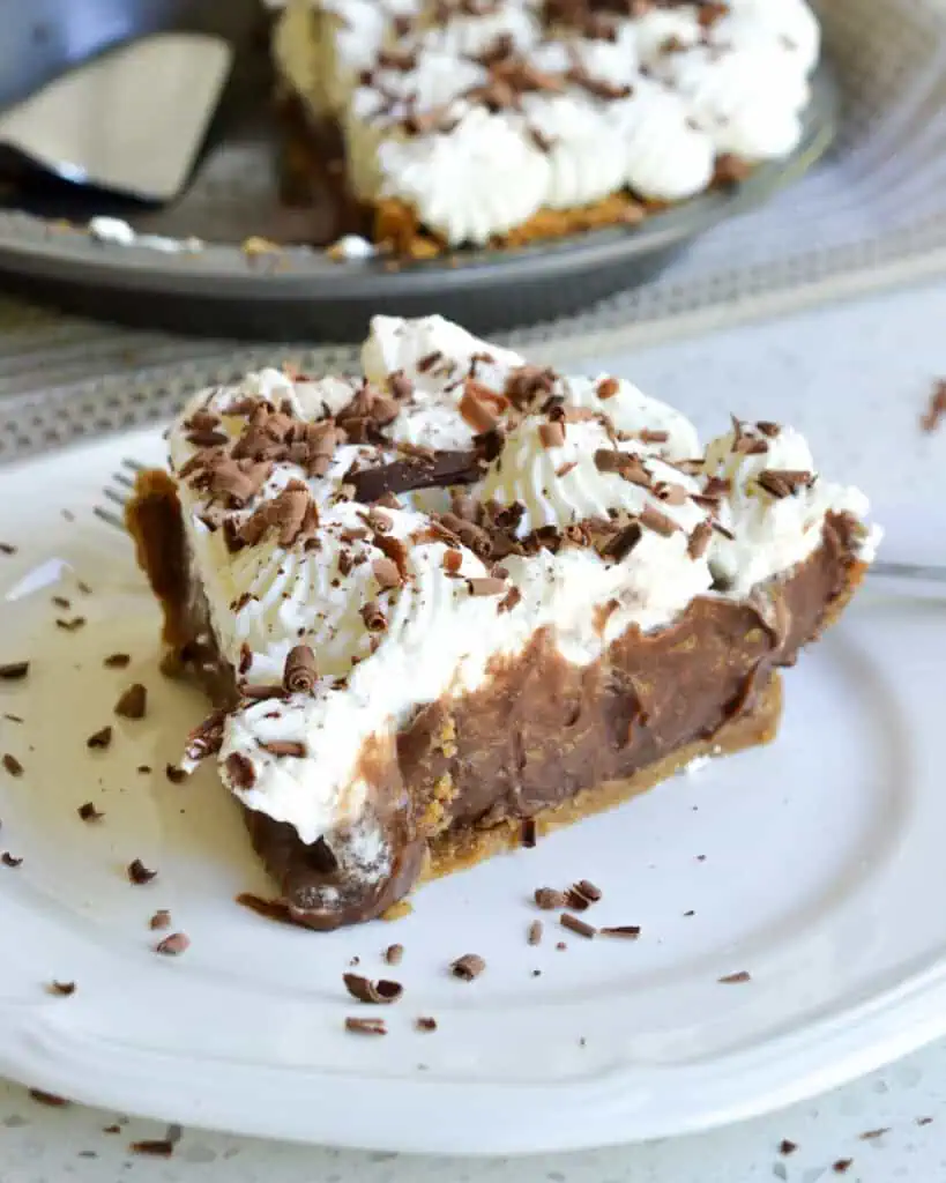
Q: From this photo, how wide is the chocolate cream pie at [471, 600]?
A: About 11.5cm
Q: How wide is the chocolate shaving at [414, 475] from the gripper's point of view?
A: About 0.5cm
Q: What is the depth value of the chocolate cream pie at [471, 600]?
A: About 35.9cm
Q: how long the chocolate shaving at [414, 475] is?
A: About 2.2cm
